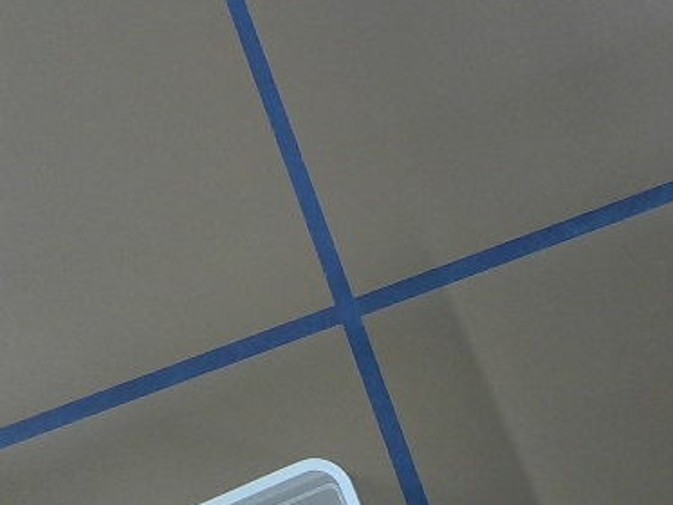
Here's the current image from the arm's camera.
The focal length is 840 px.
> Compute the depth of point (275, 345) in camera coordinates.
424 mm
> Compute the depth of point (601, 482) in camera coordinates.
399 mm
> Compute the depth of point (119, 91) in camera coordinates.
456 mm
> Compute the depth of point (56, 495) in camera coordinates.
419 mm
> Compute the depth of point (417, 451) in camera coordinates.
408 mm
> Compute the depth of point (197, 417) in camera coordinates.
420 mm
